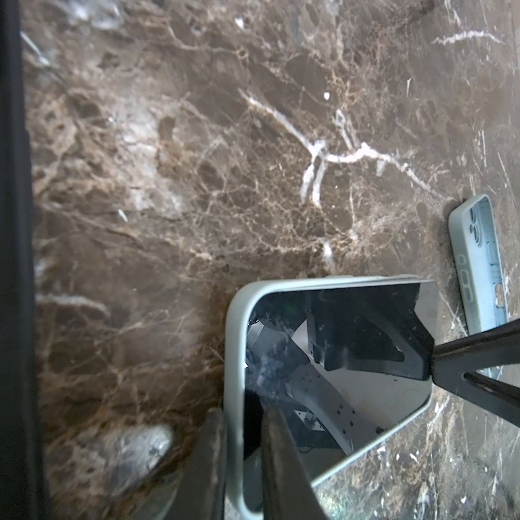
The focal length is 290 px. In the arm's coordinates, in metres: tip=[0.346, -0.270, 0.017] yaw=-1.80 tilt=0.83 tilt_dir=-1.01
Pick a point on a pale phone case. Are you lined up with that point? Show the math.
Pale phone case: at (235, 342)
Where the gripper would land if lowered straight down: (240, 428)
Offset right in the picture ≈ -0.003 m
Offset up in the picture ≈ 0.026 m
Picture right, in the arm's axes = (cos(yaw), sin(yaw)) = (cos(-1.80), sin(-1.80)) = (-0.227, -0.974)
Picture up, in the arm's axes = (-sin(yaw), cos(yaw)) = (0.974, -0.227)
Move = offset right * picture right + offset up * picture up = -0.003 * (-0.227, -0.974) + 0.026 * (0.974, -0.227) = (0.026, -0.003) m
Goal = tip + move = (0.346, -0.270) + (0.026, -0.003) = (0.372, -0.273) m
Distance to move = sqrt(0.026^2 + (-0.003)^2) = 0.026 m
Lined up (within 0.02 m)? 0.026 >= 0.02, so no
